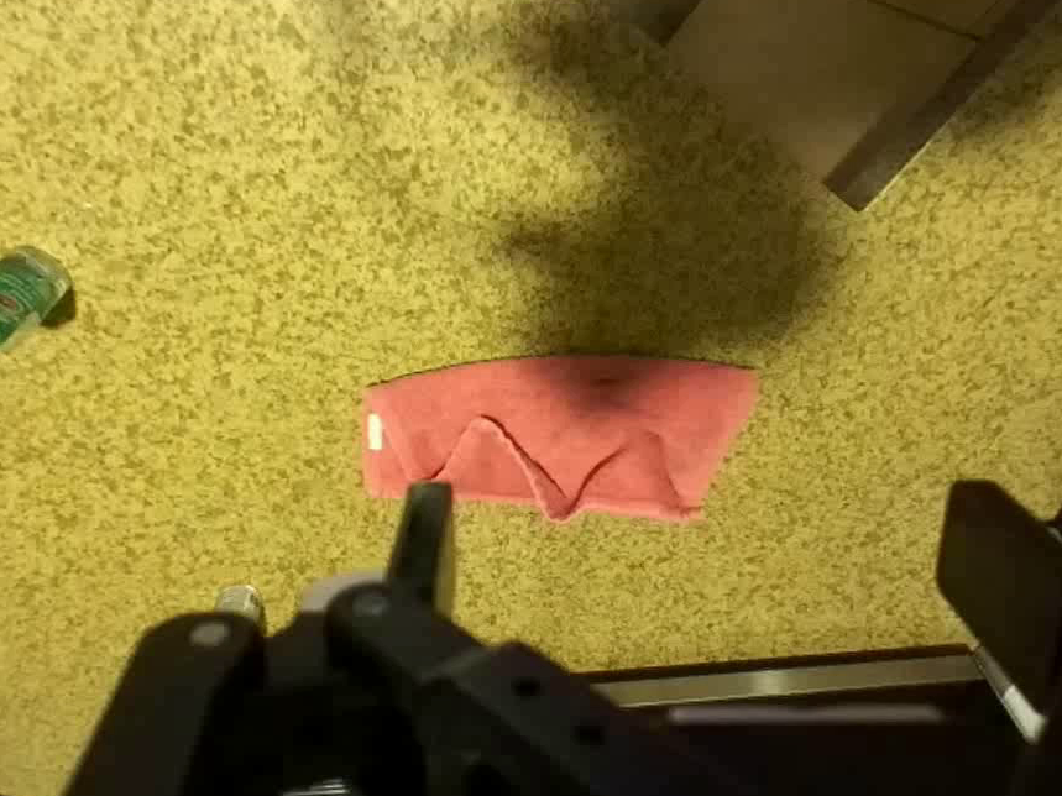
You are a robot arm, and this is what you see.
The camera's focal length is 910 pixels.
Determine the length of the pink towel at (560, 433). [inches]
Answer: It measures roughly 10.3 inches.
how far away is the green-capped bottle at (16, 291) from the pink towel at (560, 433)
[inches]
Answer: Estimated: 13.9 inches.
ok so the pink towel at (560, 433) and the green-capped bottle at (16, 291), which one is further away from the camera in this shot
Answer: The pink towel is more distant.
